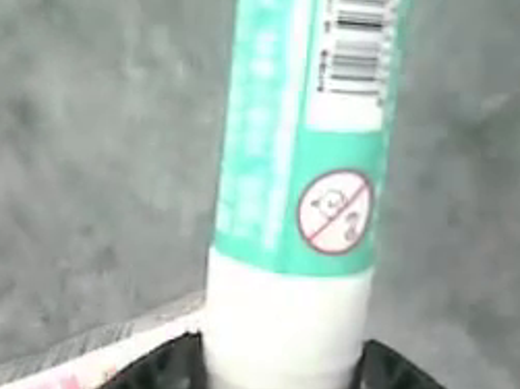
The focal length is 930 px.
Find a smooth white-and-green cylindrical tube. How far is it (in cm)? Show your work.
Pixel: (328, 79)
Opposite edges: (230, 72), (390, 88)
Apparent span = sqrt((390 - 230)^2 + (88 - 72)^2) = 161 px
Physical span: about 2.0 cm
Distance = focal length * physical span / apparent span = 930 * 2.0 / 161 = 11.6 cm
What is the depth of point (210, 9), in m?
0.177
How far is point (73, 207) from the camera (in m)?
0.185
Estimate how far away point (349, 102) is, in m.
0.114
